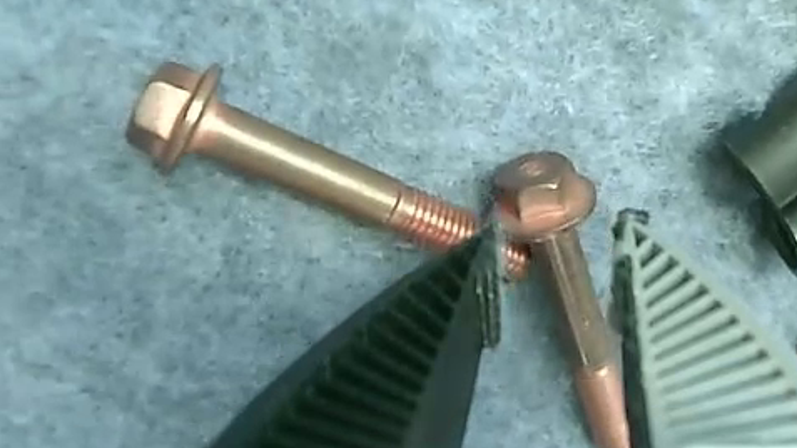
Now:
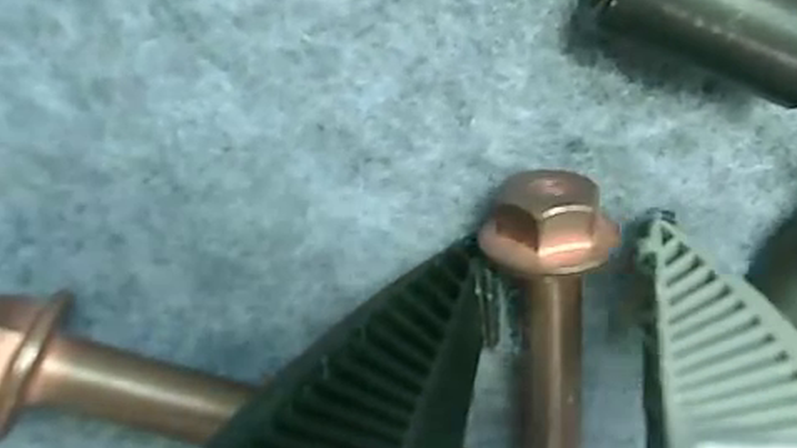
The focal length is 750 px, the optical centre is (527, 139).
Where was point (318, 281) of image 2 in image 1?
[413, 76]
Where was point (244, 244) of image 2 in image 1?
[359, 36]
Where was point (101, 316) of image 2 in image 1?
[235, 85]
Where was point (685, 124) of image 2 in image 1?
out of view
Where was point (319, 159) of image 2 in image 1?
out of view
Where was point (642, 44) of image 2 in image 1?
out of view
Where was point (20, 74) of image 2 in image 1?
out of view
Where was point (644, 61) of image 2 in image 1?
out of view
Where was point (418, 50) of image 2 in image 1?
out of view
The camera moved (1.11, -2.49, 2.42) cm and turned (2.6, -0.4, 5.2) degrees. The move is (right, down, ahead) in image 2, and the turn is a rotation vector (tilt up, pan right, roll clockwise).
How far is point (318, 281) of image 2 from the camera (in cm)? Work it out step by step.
Same point in image 1: (413, 76)
Lens distortion: small
With the camera's turn undone = (413, 76) rotated by (-2.6, 0.4, -5.2) degrees = (415, 120)
Parallax in y = 120 - 281 = -161 px
Pixels from centre = 120 - 139 = -19 px
Depth = (focal length * move down - pixels from centre * move ahead) / parallax = (750 * (-2.49) - (-19) * 2.42) / (-161) = (-1867.5 - (-45.98)) / (-161) = -1821.52 / (-161) = 11.3 cm
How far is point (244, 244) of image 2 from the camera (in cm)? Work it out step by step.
Same point in image 1: (359, 36)
Lens distortion: small
With the camera's turn undone = (359, 36) rotated by (-2.6, 0.4, -5.2) degrees = (358, 86)
Parallax in y = 86 - 244 = -158 px
Pixels from centre = 86 - 139 = -53 px
Depth = (focal length * move down - pixels from centre * move ahead) / parallax = (750 * (-2.49) - (-53) * 2.42) / (-158) = (-1867.5 - (-128.26)) / (-158) = -1739.24 / (-158) = 11.0 cm
